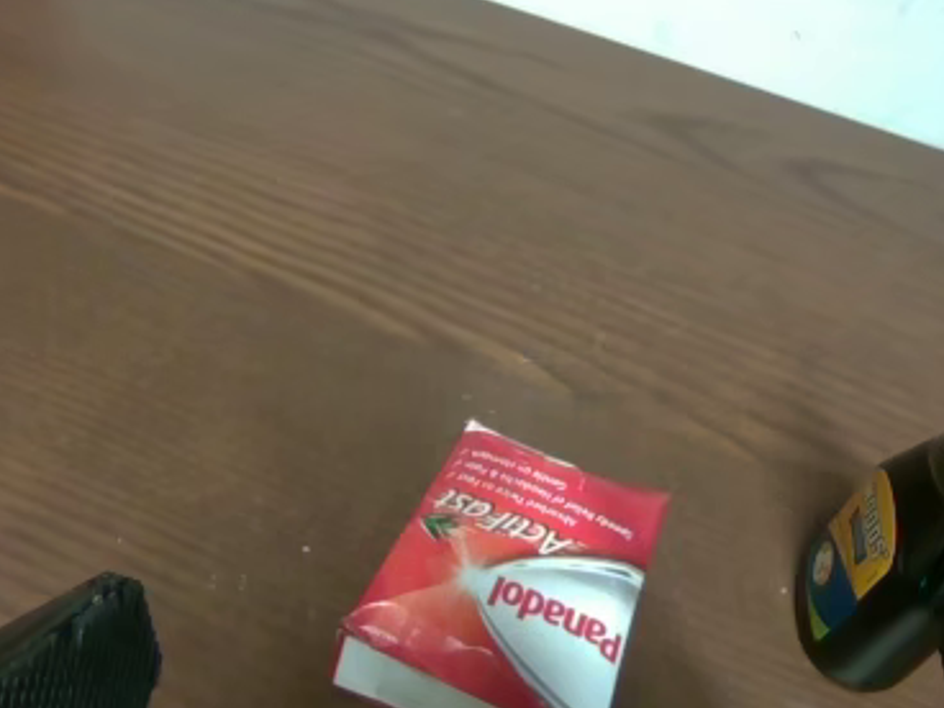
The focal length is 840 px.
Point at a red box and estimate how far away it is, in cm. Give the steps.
Position in the image: (486, 642)
Edge pixels: (388, 558), (626, 646)
Apparent size = sqrt((626 - 388)^2 + (646 - 558)^2) = 254 px
Physical size ≈ 6.8 cm
Distance from the camera = focal length * physical size / apparent size = 840 * 6.8 / 254 = 22.5 cm
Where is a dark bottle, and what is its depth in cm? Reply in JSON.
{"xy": [929, 522], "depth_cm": 22.3}
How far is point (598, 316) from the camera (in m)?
0.370
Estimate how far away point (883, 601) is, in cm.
23.6
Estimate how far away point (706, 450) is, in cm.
32.7
